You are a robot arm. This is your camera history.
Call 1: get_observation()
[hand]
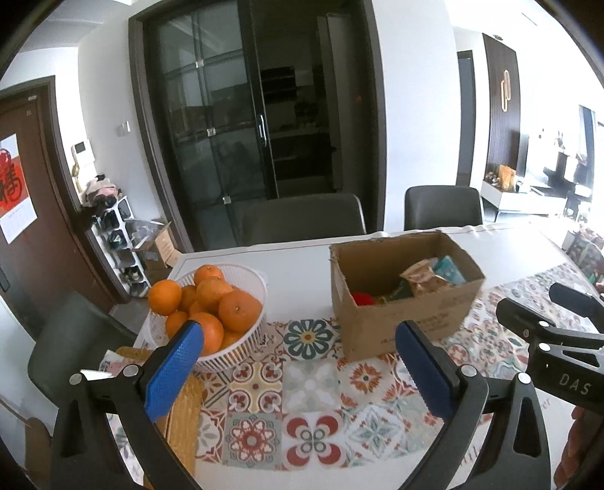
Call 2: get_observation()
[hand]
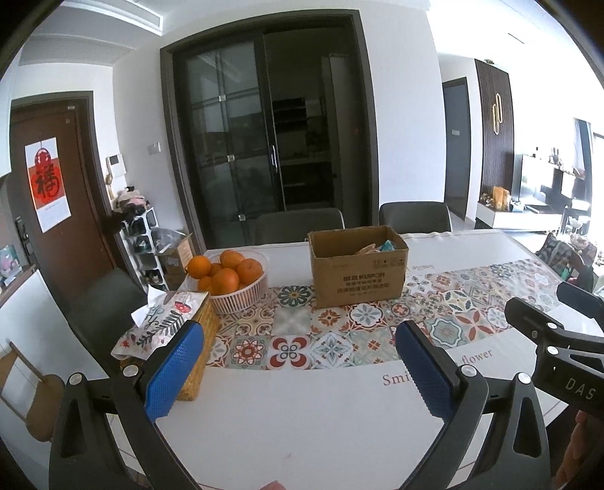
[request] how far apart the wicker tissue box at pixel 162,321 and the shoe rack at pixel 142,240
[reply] 171.0 centimeters
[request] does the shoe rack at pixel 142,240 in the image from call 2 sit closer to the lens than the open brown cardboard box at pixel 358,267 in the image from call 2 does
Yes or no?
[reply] no
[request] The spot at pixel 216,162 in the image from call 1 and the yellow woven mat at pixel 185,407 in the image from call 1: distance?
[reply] 149.7 centimeters
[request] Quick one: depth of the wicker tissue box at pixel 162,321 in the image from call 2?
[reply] 37.4 centimeters
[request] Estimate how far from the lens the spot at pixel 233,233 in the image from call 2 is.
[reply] 197.5 centimeters
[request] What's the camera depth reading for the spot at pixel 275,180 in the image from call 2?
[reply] 172.6 centimeters
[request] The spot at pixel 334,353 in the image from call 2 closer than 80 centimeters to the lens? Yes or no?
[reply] yes
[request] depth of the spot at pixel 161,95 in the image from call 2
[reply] 126.6 centimeters
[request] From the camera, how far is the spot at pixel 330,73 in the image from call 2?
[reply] 140.5 centimeters
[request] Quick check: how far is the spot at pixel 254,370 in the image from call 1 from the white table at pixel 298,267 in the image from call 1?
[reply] 29.5 centimeters
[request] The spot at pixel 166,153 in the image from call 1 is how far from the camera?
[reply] 133.8 centimeters
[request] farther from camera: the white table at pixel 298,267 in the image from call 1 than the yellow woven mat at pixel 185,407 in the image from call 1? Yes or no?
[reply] yes
